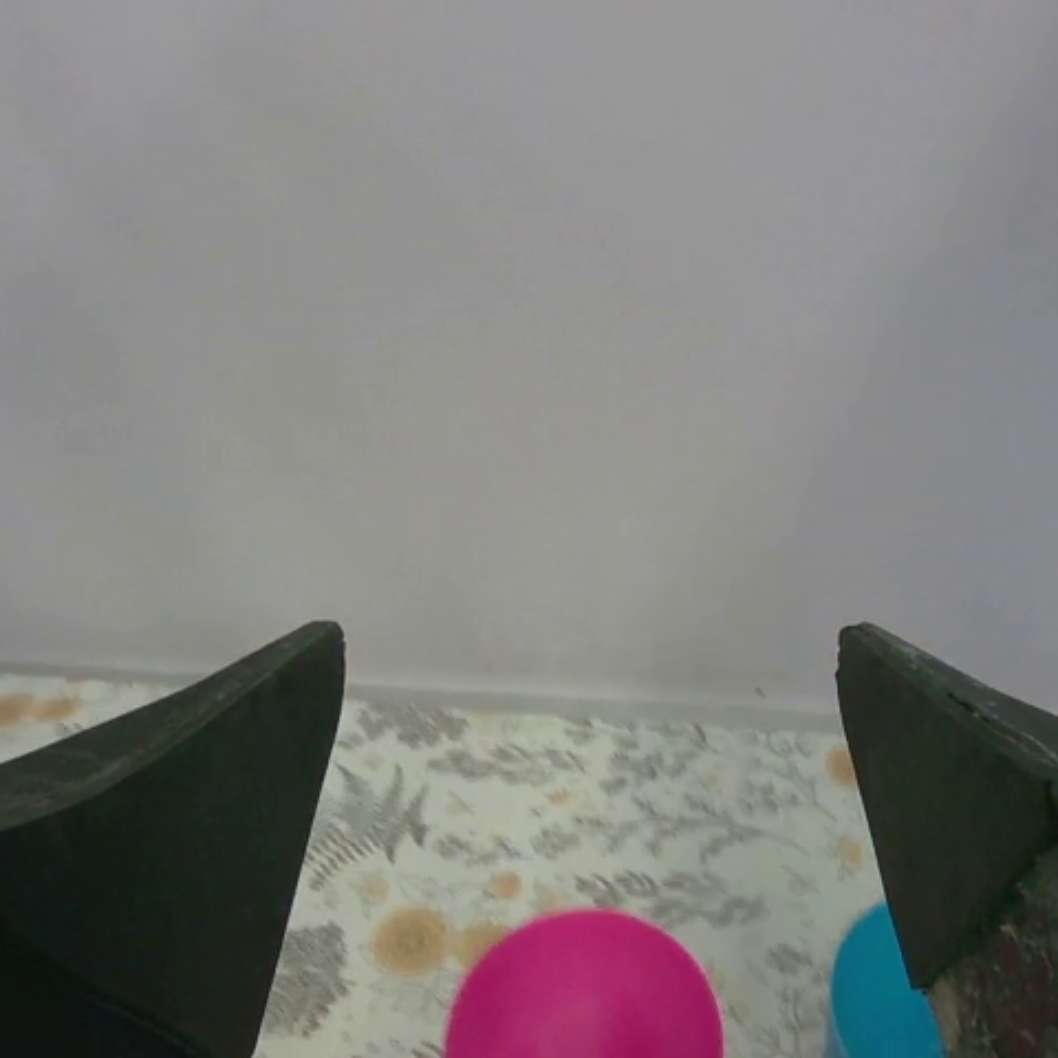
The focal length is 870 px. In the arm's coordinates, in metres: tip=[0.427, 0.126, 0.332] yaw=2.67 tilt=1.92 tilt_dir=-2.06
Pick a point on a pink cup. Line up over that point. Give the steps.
Pink cup: pixel (580, 981)
Where the gripper would land: below the image
Gap right in the image ≈ -0.014 m
Gap up in the image ≈ 0.058 m
Image right, in the arm's axes = (cos(yaw), sin(yaw)) = (cos(2.67), sin(2.67)) = (-0.891, 0.454)
Image up, in the arm's axes = (-sin(yaw), cos(yaw)) = (-0.454, -0.891)
Move = gap right × image right + gap up × image up = -0.014 × (-0.891, 0.454) + 0.058 × (-0.454, -0.891) = (-0.014, -0.058) m
Target = tip + move = (0.427, 0.126) + (-0.014, -0.058) = (0.413, 0.068) m
Distance to move = √((-0.014)² + (-0.058)²) = 0.060 m
Lined up already (within 0.02 m)? 0.060 ≥ 0.02, so no
